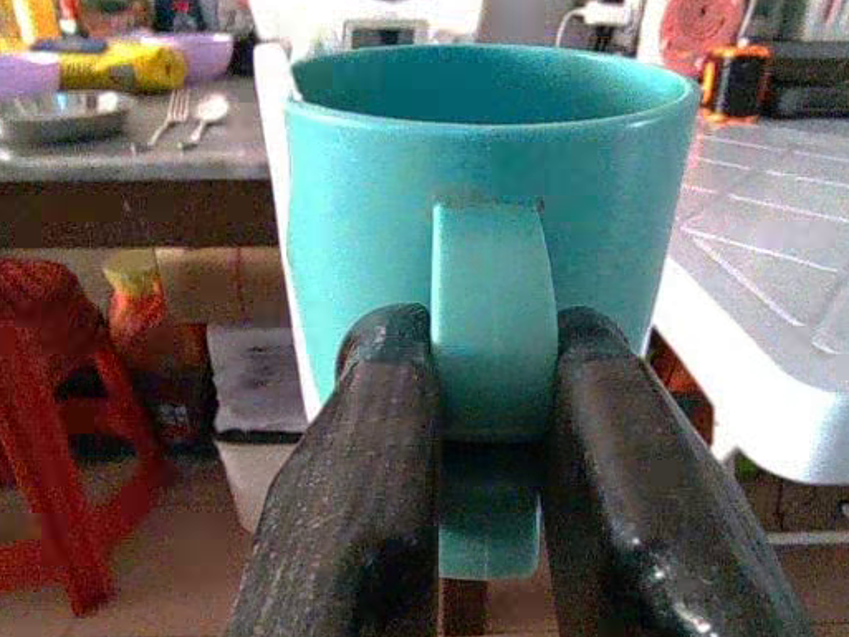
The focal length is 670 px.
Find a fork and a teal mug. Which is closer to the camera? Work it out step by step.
Fork: at (179, 100), depth ≈ 87.8 cm
Teal mug: at (492, 186), depth ≈ 9.3 cm
Depths: 9.3 < 87.8
Answer: teal mug
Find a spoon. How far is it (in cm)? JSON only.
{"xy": [212, 108], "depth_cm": 78.6}
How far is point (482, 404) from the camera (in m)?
0.079
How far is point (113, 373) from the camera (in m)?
1.098
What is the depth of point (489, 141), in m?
0.090
